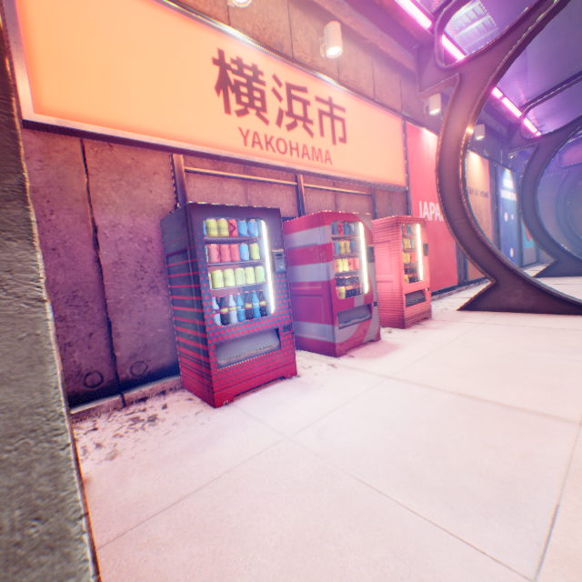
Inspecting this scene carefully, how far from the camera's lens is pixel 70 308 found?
3.02m

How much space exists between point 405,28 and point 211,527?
8.09m

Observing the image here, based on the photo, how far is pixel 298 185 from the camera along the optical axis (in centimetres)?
493

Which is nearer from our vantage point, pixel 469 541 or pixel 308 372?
pixel 469 541

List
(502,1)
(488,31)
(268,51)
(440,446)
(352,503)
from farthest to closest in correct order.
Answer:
1. (488,31)
2. (502,1)
3. (268,51)
4. (440,446)
5. (352,503)

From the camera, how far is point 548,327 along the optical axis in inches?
177

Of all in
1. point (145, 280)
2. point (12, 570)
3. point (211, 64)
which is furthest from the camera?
point (211, 64)

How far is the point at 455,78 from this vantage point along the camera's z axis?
232 inches

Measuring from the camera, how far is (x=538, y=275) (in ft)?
35.6

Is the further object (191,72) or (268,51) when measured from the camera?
(268,51)

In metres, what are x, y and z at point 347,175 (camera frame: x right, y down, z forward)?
(1.07, -2.19, 5.48)

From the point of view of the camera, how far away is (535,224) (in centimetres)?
1073

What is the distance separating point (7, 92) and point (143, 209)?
1821mm

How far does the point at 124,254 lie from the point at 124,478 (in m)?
2.30

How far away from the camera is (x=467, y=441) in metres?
2.03

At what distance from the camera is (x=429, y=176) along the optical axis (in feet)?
26.2

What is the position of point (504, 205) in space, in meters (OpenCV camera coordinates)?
(9.17, -3.70, 12.52)

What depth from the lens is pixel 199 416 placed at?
278 centimetres

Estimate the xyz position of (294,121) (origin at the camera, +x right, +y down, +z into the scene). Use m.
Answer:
(0.05, -2.70, 4.63)

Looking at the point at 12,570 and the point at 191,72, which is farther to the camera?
the point at 191,72

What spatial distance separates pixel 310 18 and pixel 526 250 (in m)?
15.5

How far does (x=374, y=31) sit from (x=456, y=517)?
27.1 feet

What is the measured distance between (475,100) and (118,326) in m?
7.37
